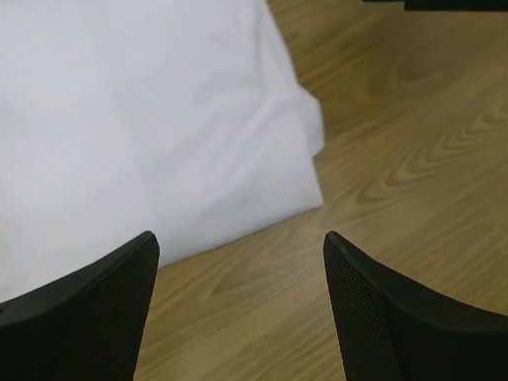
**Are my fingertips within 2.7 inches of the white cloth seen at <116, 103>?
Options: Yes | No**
No

